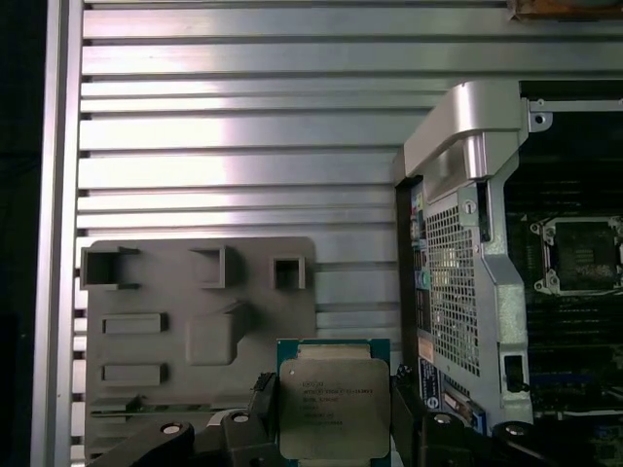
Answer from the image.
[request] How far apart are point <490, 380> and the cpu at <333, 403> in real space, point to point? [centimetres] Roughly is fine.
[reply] About 12 cm
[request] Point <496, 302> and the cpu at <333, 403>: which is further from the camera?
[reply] Point <496, 302>
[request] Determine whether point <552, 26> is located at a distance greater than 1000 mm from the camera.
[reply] Nope
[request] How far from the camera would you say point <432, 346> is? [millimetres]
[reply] About 321 mm
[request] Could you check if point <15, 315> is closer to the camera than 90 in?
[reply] Yep
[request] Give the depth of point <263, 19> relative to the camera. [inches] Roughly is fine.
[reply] About 16 in
